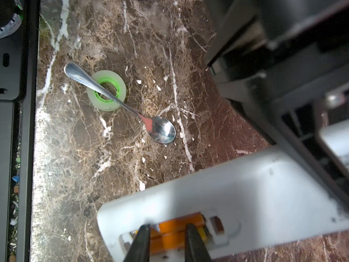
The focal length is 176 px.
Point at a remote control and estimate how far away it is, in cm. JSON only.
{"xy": [243, 189], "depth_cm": 8.7}
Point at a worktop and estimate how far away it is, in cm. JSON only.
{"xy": [107, 166], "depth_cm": 24.0}
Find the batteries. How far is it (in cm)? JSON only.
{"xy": [174, 228], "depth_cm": 9.8}
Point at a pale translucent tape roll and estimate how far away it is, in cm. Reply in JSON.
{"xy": [122, 87], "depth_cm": 24.3}
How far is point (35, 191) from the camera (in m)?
0.212
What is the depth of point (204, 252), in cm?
7.0
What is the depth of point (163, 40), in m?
0.283
